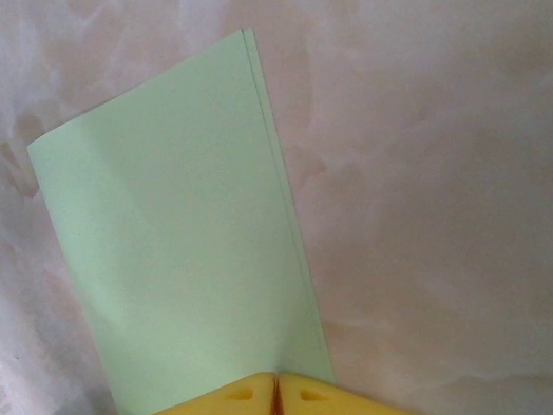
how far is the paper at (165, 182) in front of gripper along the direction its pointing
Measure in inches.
about 1.0 inches
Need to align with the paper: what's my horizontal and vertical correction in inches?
left by 1.1 inches, then up by 1.6 inches
